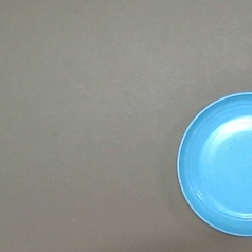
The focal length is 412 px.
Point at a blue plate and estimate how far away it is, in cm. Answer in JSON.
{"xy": [250, 163], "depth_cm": 57.8}
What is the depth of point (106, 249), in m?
0.597
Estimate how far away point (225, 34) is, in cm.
56.9
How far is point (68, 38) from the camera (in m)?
0.572
